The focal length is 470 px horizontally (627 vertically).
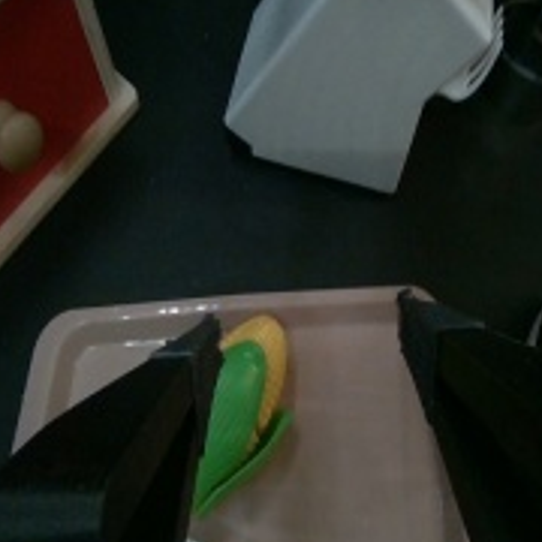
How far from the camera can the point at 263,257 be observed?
0.956 feet

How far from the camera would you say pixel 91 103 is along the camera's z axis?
30.4 centimetres

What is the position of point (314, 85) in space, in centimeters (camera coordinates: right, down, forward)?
(2.5, -7.9, 26.6)

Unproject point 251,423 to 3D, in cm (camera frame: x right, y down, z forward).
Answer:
(-0.9, 5.3, 22.1)

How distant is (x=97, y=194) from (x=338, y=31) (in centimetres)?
16.9

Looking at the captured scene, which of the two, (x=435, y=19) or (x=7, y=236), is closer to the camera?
(x=435, y=19)

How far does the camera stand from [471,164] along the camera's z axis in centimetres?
31.4

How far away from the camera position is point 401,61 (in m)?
0.239

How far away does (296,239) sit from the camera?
296 millimetres

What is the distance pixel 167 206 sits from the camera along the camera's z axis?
0.995 ft

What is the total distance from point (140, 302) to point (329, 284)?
0.112m

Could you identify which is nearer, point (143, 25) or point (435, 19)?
point (435, 19)

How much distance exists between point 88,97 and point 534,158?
0.300m

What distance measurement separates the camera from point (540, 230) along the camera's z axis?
29.7cm

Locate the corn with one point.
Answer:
[242, 414]

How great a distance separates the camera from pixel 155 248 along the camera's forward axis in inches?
11.57

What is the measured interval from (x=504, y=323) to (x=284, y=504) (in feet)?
0.500
